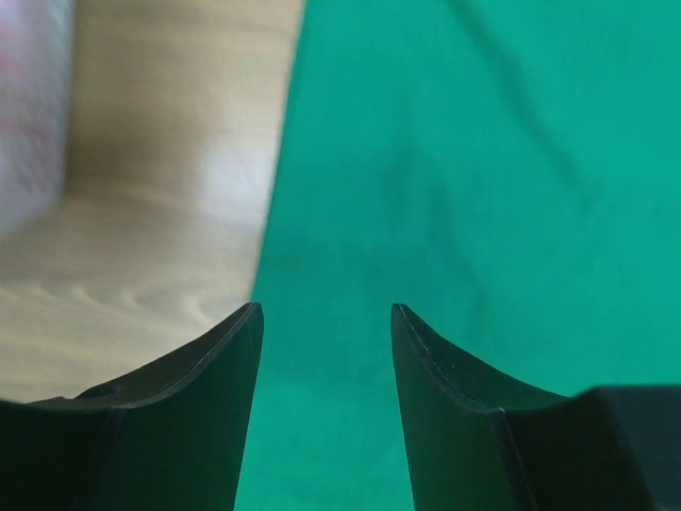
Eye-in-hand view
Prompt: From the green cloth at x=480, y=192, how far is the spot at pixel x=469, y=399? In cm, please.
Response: 17.5 cm

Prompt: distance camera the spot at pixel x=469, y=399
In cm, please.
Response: 6.7 cm

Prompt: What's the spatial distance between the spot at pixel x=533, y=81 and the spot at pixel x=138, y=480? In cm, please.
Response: 23.6 cm

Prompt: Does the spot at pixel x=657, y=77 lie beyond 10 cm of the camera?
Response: yes

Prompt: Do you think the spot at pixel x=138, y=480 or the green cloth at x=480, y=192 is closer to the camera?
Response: the spot at pixel x=138, y=480

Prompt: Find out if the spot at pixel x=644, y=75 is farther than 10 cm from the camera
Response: yes

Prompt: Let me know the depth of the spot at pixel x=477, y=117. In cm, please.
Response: 21.8 cm

